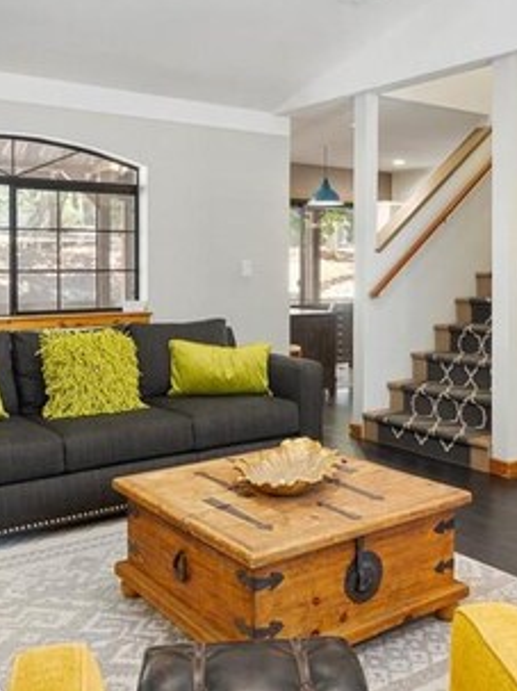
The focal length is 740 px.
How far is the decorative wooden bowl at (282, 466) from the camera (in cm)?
260.9
